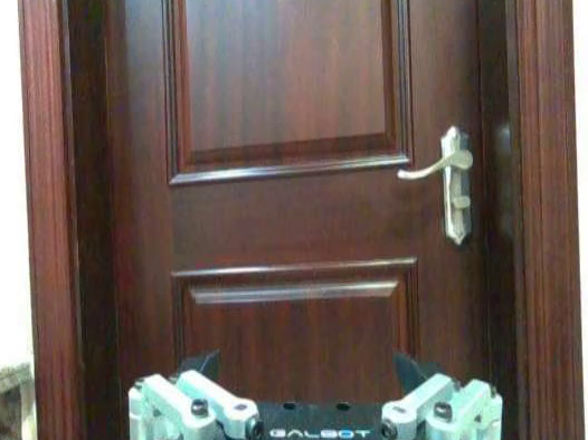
Q: Can you tell how far the point at <538, 364> is from the camera in mm?
A: About 499 millimetres
Q: What's the z-distance of the point at <174, 307> from the camera in mm?
A: About 675 millimetres
Q: So how far away from us is the point at <176, 154> in this picture in mm?
A: About 684 millimetres
Q: Estimate how far from the lens the point at <179, 73> is. Report lengths in mm.
A: About 688 millimetres
